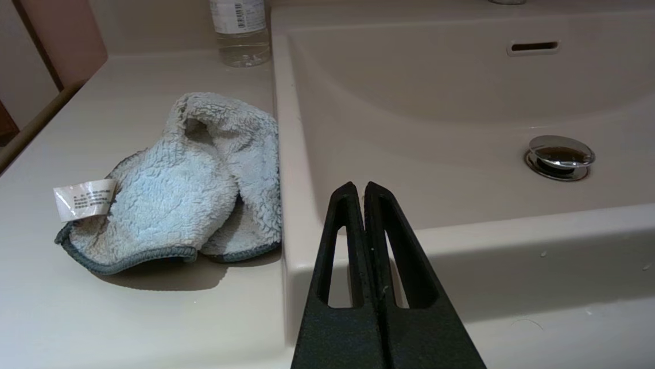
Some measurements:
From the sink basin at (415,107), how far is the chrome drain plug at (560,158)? 16.5 cm.
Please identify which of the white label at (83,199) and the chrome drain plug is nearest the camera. The white label.
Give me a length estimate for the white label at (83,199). 3.1 cm.
